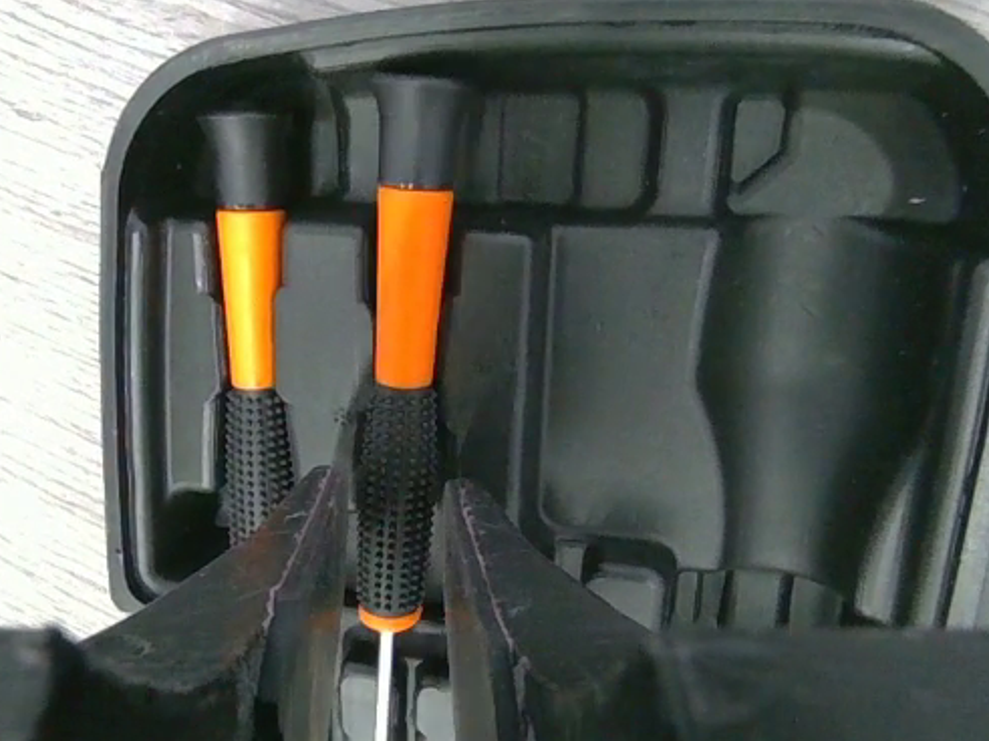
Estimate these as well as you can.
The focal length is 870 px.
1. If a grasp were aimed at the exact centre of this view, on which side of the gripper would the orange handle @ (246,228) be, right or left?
left
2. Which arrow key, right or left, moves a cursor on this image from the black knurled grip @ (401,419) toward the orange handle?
left
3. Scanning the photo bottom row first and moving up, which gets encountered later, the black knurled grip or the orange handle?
the orange handle
